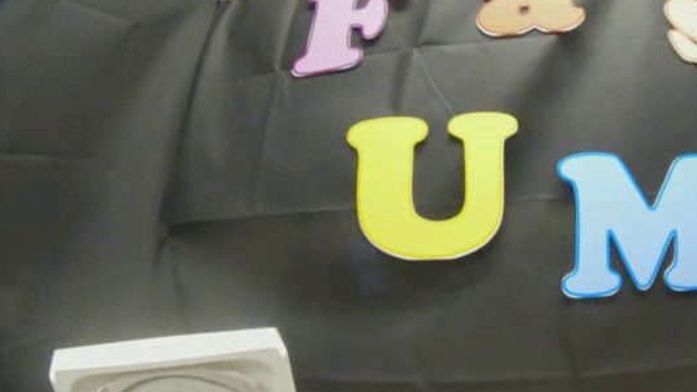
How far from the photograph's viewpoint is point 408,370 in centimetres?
80.3

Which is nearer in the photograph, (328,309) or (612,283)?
(612,283)

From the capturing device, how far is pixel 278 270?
942mm

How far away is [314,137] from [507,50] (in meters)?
0.496

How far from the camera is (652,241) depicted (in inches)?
25.71

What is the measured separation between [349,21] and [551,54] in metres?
0.536

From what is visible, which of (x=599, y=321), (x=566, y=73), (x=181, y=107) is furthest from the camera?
(x=181, y=107)

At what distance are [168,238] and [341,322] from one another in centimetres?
54.0

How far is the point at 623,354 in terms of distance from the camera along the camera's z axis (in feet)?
2.089

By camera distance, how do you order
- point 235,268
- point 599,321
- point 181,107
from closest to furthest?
1. point 599,321
2. point 235,268
3. point 181,107

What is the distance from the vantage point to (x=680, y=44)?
2.247 feet

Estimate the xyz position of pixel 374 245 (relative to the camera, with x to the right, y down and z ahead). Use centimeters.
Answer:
(5.4, 11.8, 87.6)

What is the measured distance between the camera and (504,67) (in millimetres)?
858

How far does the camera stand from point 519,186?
792 millimetres

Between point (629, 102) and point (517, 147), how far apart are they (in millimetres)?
279

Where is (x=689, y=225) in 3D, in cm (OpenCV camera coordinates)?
(67.0, 4.7, 62.2)

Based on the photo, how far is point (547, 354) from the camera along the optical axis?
2.305 feet

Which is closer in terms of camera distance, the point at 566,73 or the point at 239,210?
the point at 566,73

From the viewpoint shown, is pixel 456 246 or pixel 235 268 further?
pixel 235 268

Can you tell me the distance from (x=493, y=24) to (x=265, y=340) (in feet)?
2.958

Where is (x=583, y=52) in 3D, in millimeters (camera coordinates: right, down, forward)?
(485, -393, 786)

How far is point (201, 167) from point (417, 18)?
0.685 m

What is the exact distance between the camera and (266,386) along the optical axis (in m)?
0.382
